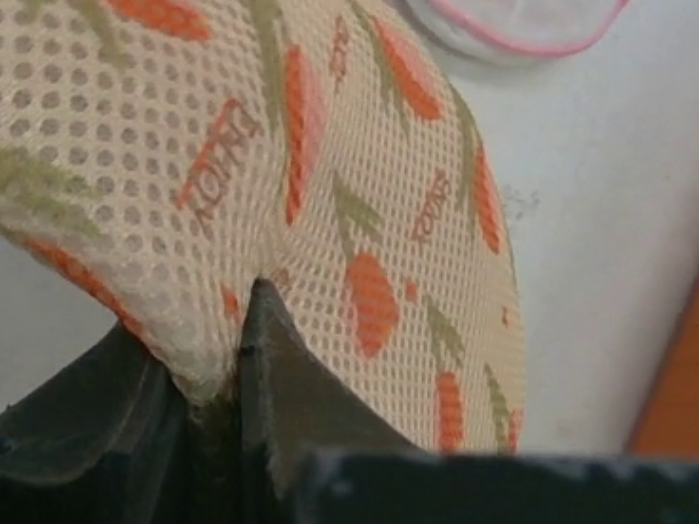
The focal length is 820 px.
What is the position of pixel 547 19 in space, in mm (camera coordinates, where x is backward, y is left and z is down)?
(-420, -99, -122)

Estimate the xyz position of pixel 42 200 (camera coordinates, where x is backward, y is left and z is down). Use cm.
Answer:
(-9.5, 3.7, -0.7)

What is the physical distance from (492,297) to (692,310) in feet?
1.133

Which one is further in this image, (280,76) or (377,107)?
(377,107)

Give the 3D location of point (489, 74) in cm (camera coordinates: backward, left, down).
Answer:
(-46.2, -7.6, -10.4)

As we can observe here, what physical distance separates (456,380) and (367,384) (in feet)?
0.128

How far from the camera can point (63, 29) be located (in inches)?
3.89

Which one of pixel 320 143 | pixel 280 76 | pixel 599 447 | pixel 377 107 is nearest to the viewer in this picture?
pixel 280 76

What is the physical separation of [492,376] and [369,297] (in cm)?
5.9

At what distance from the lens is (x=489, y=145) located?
460 millimetres

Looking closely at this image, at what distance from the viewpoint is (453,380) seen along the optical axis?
0.675 feet

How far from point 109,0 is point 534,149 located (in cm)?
39.6

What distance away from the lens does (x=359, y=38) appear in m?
0.186

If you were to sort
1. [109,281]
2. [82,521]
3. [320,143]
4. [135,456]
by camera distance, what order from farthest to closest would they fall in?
1. [320,143]
2. [109,281]
3. [135,456]
4. [82,521]

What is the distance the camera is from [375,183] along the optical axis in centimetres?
18.5

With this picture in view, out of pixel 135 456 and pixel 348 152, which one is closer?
pixel 135 456

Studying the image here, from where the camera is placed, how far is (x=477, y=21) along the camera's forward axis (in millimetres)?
406

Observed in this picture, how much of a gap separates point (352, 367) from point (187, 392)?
0.076m

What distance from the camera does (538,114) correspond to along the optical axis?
48.0 centimetres

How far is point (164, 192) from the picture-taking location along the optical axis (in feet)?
0.347

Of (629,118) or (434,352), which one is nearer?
(434,352)

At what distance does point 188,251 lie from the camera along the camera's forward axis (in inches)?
4.25

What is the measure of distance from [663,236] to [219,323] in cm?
46.9
